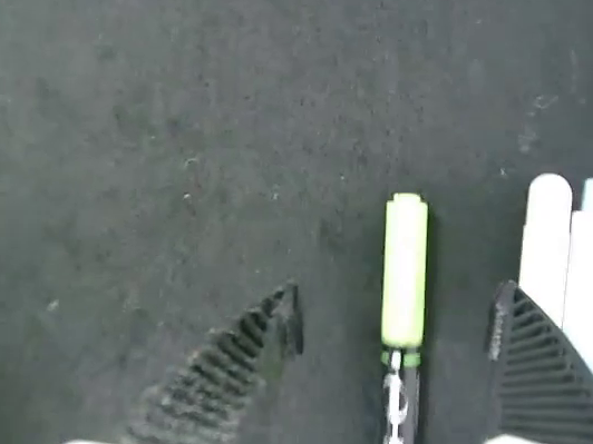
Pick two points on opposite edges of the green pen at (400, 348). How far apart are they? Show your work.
Real size ≈ 1.0 cm
Opposite edges: (383, 348), (419, 349)
Size in pixels = √((419 − 383)² + (349 − 348)²) = 36 px
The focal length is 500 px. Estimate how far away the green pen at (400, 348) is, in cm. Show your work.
Depth = focal length × real size ÷ size in pixels = 500 × 1.0 ÷ 36 = 13.9 cm
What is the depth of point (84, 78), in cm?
14.7
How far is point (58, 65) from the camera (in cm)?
14.7
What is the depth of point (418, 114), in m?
0.148
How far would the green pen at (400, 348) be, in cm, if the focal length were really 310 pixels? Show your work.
Depth = focal length × real size ÷ size in pixels = 310 × 1.0 ÷ 36 = 8.6 cm
